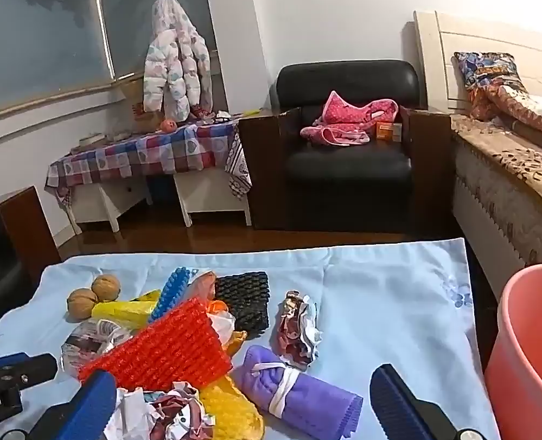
which nearer the point at (285,323) vs the point at (434,101) - the point at (285,323)
which nearer the point at (464,136) vs the point at (93,33) - the point at (464,136)
which nearer the point at (41,24) vs the point at (501,154) - the point at (501,154)
range to the point at (163,33) - 5.3 ft
the point at (93,33)–the point at (501,154) distance - 8.9 ft
